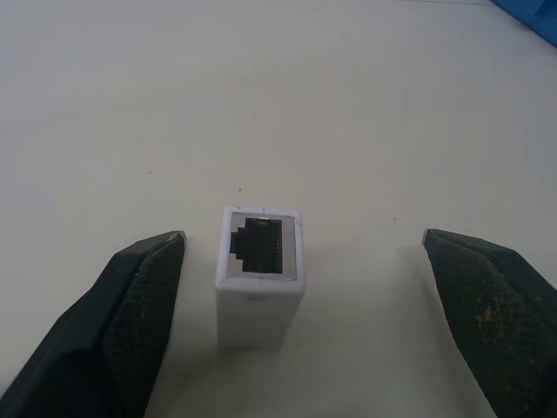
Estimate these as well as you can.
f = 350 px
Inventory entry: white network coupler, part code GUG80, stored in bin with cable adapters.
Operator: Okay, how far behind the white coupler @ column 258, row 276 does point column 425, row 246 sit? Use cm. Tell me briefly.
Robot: Close to 3.7 centimeters.
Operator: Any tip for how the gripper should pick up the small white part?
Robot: Grip gently by its sides
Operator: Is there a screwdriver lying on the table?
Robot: No, no screwdriver
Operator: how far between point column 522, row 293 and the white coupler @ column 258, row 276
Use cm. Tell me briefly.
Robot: That's roughly 5.0 centimeters.
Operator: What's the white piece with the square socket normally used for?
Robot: It's normally used to connect Ethernet network cables.
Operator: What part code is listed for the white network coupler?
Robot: The listed part code is GUG80.
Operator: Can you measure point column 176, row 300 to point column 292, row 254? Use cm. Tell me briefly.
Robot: Estimated: 4.0 centimeters.
